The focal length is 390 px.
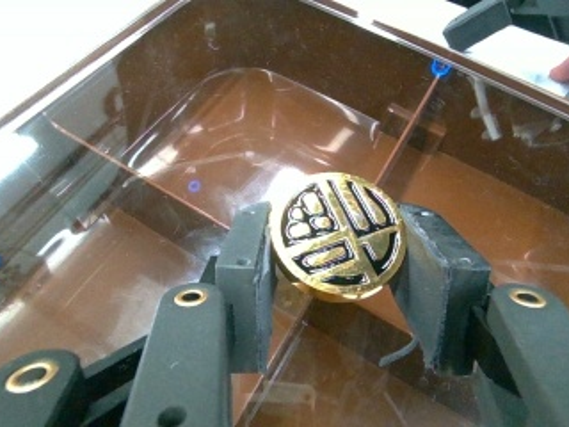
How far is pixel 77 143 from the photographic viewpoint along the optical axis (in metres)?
0.167

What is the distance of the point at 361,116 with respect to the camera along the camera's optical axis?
0.229 metres

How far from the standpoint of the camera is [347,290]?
87 millimetres

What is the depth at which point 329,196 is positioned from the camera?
10.1 cm

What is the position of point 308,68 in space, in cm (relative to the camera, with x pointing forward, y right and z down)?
(22.9, 1.5, -8.6)

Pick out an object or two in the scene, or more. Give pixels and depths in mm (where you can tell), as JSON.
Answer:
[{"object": "lid knob", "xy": [336, 233], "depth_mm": 94}, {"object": "glass lid", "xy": [191, 187]}]

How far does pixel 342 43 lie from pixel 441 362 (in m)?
0.176

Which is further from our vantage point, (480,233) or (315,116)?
(315,116)

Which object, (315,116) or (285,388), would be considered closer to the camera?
(285,388)

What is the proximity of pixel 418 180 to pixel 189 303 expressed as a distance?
0.168 m

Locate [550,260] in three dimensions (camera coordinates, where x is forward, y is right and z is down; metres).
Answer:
(0.187, 0.134, 0.024)

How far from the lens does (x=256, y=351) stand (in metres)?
0.079

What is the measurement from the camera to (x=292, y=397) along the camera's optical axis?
0.155 meters

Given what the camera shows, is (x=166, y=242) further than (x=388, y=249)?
Yes

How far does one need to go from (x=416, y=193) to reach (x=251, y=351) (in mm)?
153

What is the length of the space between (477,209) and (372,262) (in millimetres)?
138

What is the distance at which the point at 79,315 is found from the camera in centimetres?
16.7

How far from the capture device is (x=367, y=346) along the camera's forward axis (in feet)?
0.534
